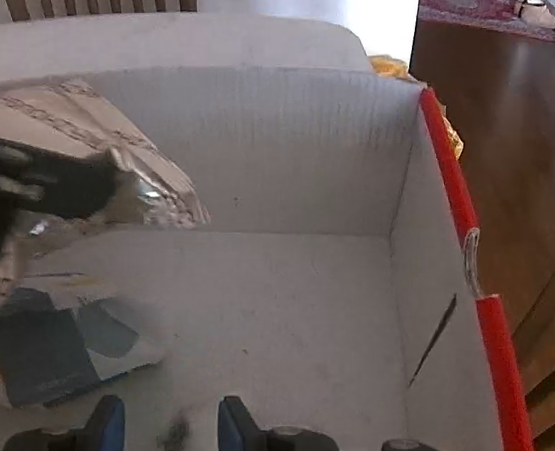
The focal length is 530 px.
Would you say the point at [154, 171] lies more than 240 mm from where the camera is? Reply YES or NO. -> NO
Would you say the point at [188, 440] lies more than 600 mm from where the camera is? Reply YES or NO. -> NO
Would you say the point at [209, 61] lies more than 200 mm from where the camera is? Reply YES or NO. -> YES
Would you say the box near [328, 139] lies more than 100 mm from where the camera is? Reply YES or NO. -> YES
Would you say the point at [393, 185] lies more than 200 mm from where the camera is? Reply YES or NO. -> YES
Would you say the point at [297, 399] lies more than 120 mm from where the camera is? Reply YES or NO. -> YES
